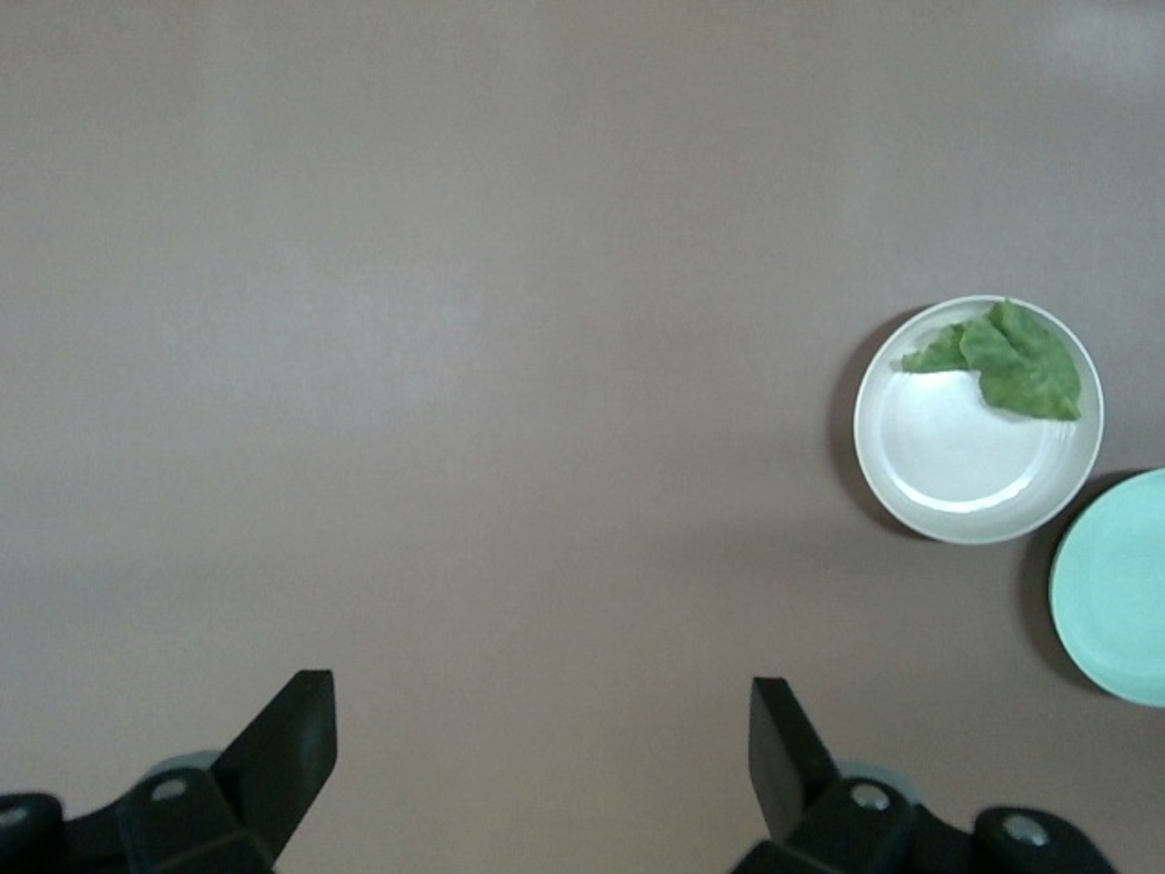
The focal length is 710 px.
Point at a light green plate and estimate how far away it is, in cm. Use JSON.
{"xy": [1111, 559], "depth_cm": 57.9}
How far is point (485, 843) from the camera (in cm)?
61.9
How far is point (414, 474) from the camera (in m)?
0.593
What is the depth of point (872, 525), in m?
0.590
